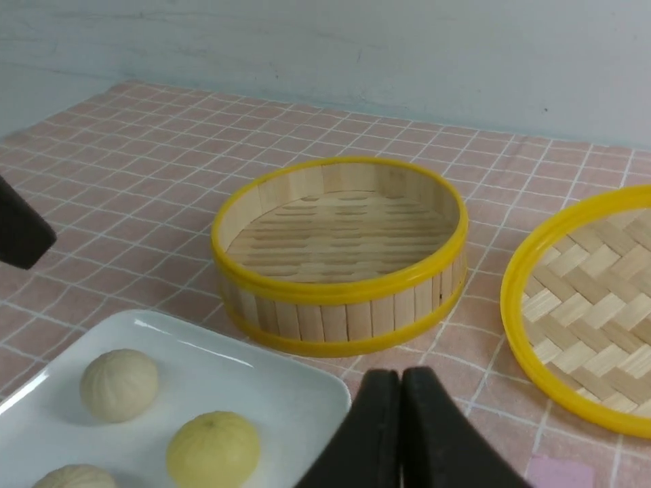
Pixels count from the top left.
Prompt: How much farther off is point (416, 47) than point (447, 207)? Use a full sentence.
Response: Point (416, 47) sits deeper in the scene than point (447, 207), by 25.6 cm.

Prompt: What is the distance between the camera and point (100, 171)? Use a full sentence.
Response: The z-distance from the camera to point (100, 171) is 81.0 cm.

Prompt: Camera distance of point (490, 115)? Use a full sentence.
Response: In this image, the depth of point (490, 115) is roughly 80.8 cm.

Prompt: distance from point (416, 47) to point (534, 178)? Tell me briefly.
Response: Straight-line distance, point (416, 47) to point (534, 178): 25.2 cm.

Prompt: Camera distance of point (523, 260)? Use a full sentence.
Response: The estimated depth of point (523, 260) from the camera is 52.2 cm.

